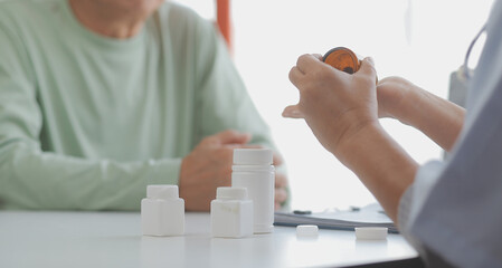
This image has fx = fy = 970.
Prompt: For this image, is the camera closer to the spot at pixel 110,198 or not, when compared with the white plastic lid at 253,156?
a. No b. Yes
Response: a.

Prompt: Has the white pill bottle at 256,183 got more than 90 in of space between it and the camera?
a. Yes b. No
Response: b.

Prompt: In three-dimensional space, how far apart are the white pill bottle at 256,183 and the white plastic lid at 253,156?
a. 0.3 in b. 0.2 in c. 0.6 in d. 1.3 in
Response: d.

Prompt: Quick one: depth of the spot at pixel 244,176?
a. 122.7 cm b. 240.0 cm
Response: a.

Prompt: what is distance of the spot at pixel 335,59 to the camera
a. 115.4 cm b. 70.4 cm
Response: a.

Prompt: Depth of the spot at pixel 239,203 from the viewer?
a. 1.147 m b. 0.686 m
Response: a.

